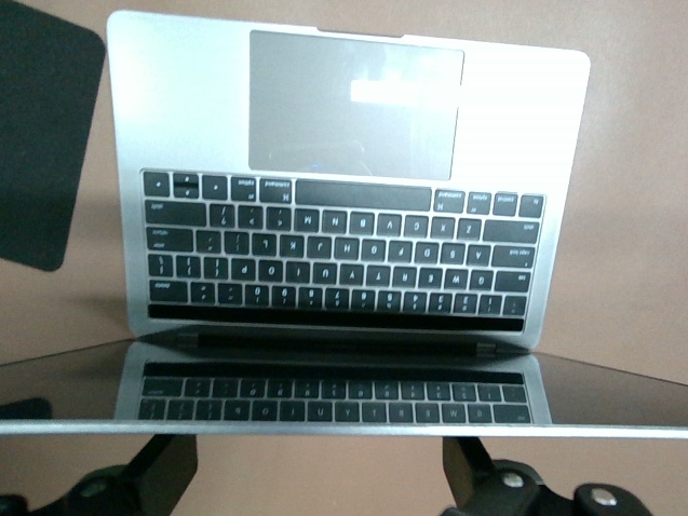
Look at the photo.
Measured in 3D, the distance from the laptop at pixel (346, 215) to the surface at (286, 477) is 222 millimeters.
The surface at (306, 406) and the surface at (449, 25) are 247 millimeters apart.
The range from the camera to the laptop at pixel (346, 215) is 286 millimeters.
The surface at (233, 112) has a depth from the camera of 268 millimeters.
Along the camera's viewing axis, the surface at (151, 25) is 254 millimeters out.
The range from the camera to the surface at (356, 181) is 282 millimeters.
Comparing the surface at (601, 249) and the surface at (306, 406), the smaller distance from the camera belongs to the surface at (306, 406).
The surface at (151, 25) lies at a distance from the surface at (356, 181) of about 157 millimeters.
